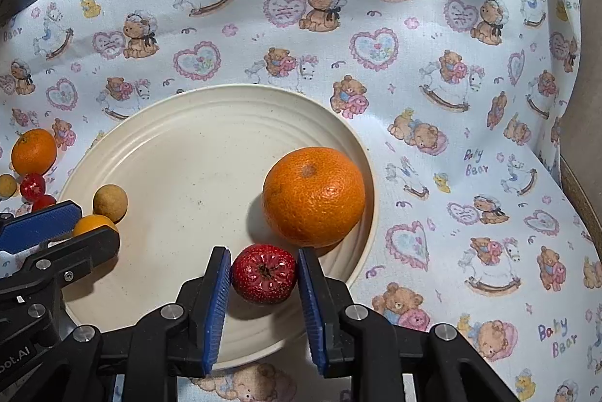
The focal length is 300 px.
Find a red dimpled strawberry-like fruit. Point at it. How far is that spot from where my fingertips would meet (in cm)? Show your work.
Where the fingertips would meet: pixel (266, 260), depth ≈ 12.9 cm
Red dimpled strawberry-like fruit: pixel (264, 273), depth ≈ 11.5 cm
Forward = object depth − fingertip depth = 11.5 − 12.9 = -1.4 cm
Right of the fingertips ≈ -0.1 cm
Down from the fingertips ≈ 0.1 cm
Straight-line distance = √(forward² + right² + down²) = √((-1.4)² + (-0.1)² + 0.1²) = 1.4 cm
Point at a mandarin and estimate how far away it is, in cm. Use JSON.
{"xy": [314, 195], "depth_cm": 12.6}
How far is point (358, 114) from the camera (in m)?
0.223
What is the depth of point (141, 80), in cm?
21.7
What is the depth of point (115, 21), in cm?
17.5
